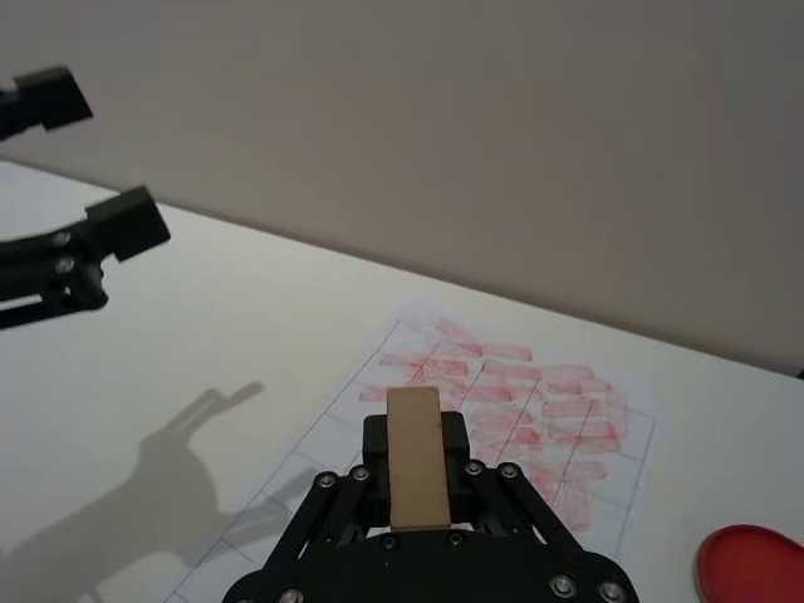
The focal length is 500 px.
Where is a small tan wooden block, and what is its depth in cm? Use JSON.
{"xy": [420, 496], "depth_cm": 14.7}
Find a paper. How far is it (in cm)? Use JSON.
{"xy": [570, 420], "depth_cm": 32.4}
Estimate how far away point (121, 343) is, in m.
0.387
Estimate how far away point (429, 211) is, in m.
0.405
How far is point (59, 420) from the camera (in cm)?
34.5
